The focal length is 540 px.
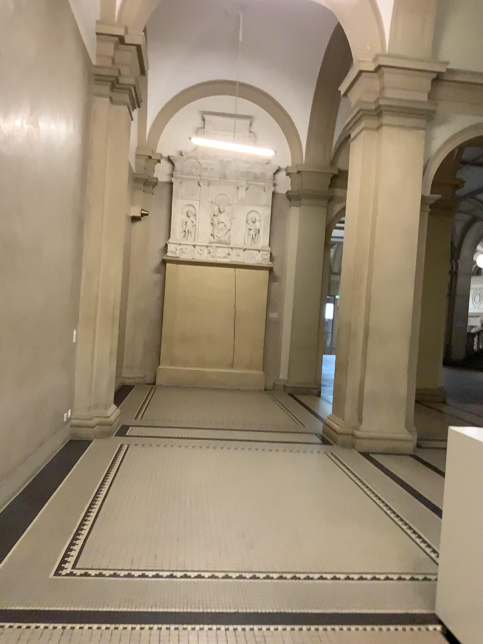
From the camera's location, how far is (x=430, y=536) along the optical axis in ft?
12.7

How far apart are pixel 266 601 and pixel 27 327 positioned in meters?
2.62

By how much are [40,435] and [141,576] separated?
2139 millimetres

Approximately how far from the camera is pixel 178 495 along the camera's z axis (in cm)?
434

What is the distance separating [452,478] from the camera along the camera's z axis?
105 inches

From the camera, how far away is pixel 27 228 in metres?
3.94

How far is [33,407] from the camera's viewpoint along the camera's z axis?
441 centimetres

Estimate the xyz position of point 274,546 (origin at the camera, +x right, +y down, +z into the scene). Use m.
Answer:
(0.21, 1.48, 3.51)

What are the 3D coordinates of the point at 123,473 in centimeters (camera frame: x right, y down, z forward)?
(-106, 136, 478)

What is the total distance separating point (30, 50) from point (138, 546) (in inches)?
138

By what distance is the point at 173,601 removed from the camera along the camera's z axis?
2.77 meters

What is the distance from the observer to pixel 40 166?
4.13 metres

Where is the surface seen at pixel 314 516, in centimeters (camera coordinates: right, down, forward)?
(55, 149, 410)

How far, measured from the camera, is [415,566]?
11.1 feet

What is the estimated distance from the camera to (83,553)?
3.22 metres

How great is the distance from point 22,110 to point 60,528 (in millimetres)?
2841
